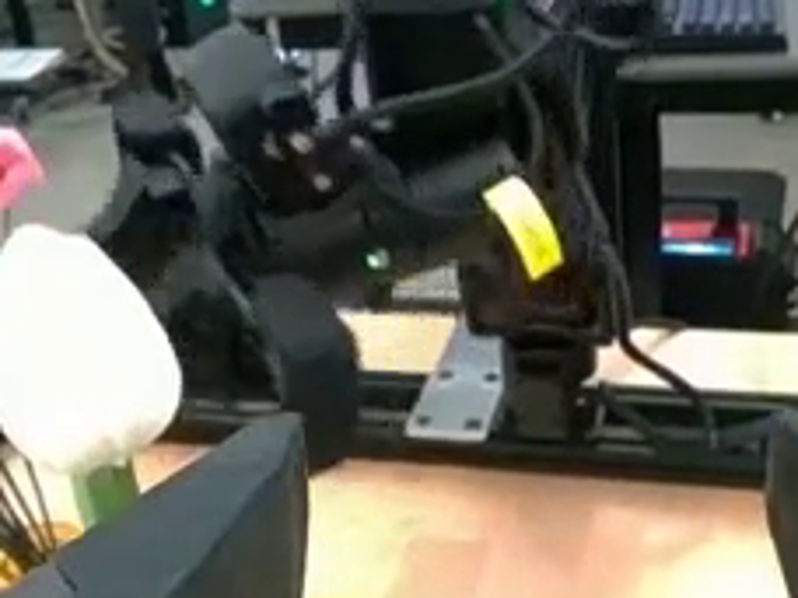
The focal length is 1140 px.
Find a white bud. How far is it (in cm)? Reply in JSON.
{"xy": [78, 344], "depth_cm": 21.2}
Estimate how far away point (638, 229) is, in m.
1.643
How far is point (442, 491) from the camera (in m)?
0.689
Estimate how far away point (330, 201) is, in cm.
40.3
